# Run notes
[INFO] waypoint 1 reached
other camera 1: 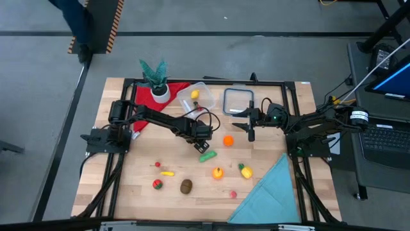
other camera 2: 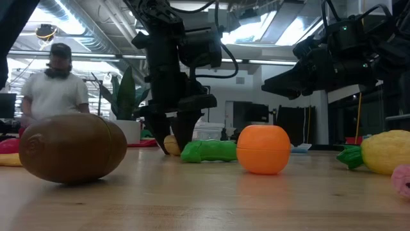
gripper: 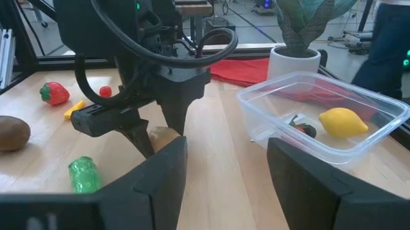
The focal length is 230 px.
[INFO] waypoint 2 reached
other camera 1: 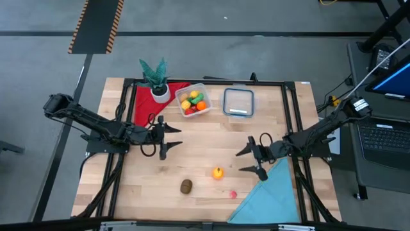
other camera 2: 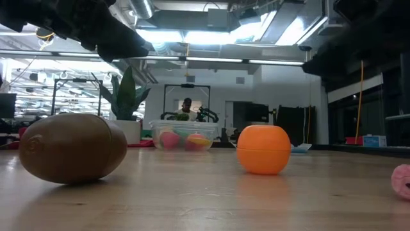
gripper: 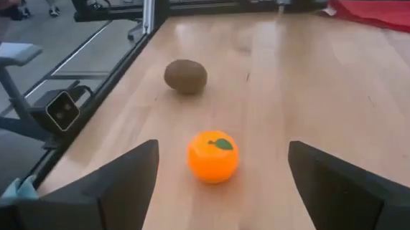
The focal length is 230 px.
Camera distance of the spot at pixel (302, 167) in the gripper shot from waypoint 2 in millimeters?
98 mm
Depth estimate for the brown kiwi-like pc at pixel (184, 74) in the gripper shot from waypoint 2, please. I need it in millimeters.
340 mm
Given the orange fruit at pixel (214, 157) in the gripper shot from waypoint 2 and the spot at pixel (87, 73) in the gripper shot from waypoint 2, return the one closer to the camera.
the orange fruit at pixel (214, 157) in the gripper shot from waypoint 2
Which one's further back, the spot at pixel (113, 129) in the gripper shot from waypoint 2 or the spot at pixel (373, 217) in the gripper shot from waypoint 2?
the spot at pixel (113, 129) in the gripper shot from waypoint 2
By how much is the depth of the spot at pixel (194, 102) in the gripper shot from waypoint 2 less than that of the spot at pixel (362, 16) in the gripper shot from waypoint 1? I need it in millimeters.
3195 mm
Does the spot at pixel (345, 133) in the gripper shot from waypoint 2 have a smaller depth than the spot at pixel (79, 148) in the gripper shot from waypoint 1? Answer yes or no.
yes
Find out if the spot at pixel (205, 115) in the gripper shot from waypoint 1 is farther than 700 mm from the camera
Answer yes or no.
no
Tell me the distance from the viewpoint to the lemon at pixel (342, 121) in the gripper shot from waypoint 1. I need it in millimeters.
331 mm
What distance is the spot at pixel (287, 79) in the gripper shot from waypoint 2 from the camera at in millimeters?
365 mm
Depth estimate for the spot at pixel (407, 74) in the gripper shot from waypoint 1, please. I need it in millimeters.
2601 mm
